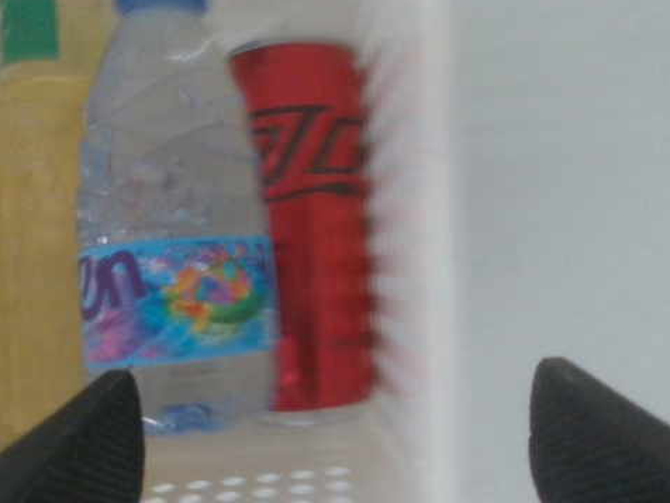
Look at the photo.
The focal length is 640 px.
Q: How much space is there between your fingertips and the glossy red can located at x=311, y=221 in millimetres?
A: 143
